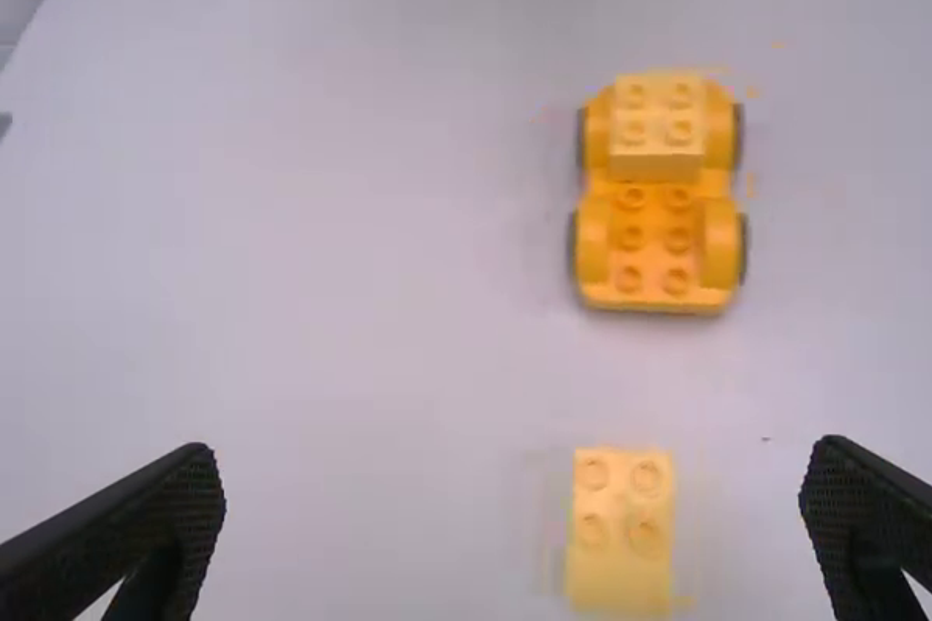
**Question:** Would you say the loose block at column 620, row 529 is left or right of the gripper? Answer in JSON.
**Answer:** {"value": "right"}

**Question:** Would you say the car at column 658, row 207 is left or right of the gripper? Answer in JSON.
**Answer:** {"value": "right"}

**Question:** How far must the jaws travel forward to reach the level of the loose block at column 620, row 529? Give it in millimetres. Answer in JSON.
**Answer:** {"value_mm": 56}

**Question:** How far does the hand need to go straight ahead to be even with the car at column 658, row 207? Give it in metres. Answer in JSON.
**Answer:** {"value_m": 0.138}

